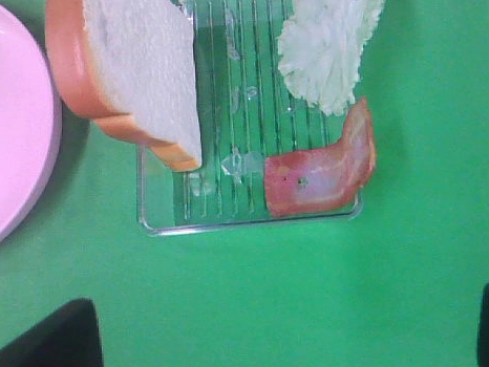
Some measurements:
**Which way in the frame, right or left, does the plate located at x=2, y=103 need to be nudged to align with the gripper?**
Right.

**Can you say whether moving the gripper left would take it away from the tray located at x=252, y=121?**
No.

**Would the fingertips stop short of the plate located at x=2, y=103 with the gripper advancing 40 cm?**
No.

